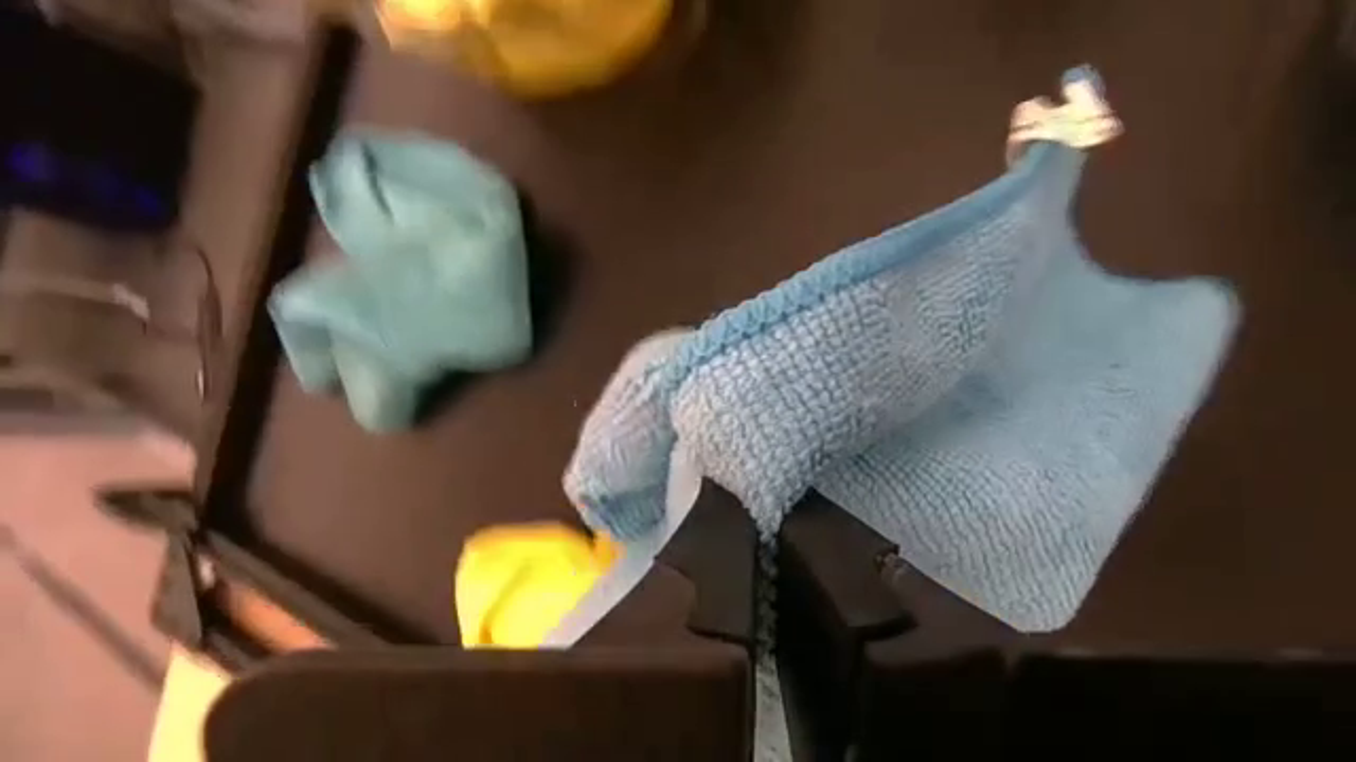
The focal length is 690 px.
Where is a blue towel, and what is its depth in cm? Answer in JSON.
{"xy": [397, 316], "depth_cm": 34.4}
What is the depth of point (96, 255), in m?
1.947
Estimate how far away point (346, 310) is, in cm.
35.3
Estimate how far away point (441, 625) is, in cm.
35.8
